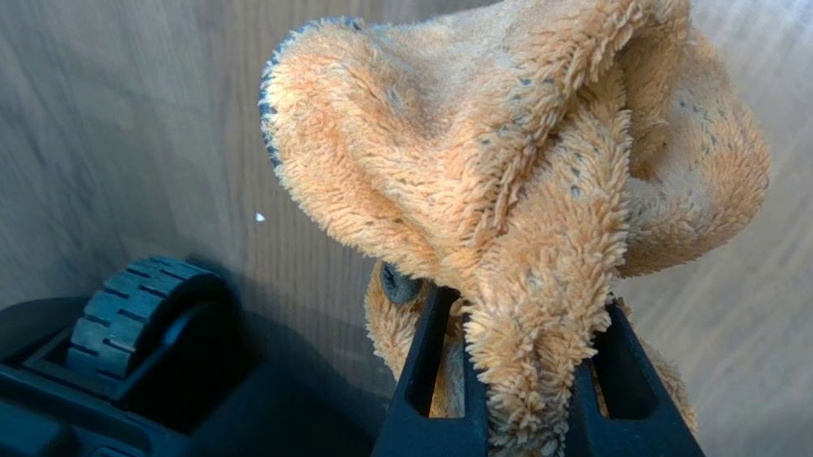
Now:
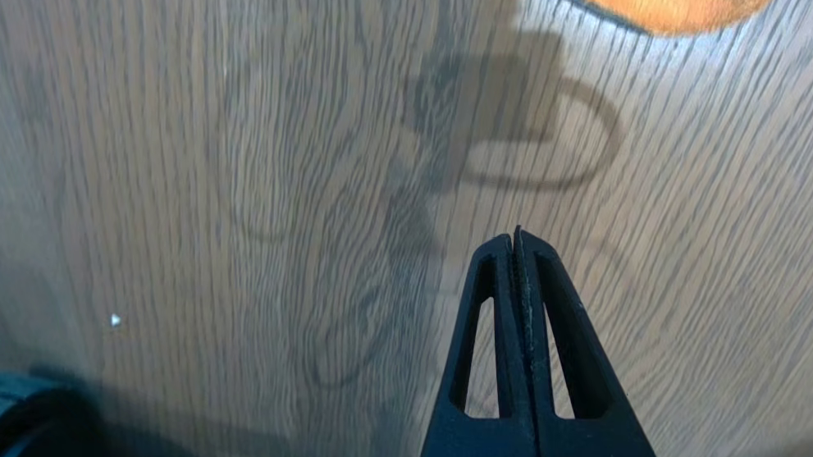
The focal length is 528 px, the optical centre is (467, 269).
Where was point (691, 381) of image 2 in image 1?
[802, 321]
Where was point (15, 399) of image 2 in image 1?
[180, 279]
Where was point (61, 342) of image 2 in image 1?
[214, 235]
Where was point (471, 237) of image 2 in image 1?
hidden
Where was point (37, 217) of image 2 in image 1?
[204, 119]
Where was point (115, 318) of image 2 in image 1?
[259, 217]
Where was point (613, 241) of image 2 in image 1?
hidden
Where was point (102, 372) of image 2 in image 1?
[245, 264]
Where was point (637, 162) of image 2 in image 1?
[782, 86]
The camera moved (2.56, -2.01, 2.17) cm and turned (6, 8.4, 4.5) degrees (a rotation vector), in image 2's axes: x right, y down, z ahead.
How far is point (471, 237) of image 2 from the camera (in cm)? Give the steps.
Same point in image 1: hidden, so can't triangulate
Depth by eye ≈ 32.5 cm
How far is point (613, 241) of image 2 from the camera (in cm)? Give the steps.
Same point in image 1: hidden, so can't triangulate
Depth by eye ≈ 31.7 cm
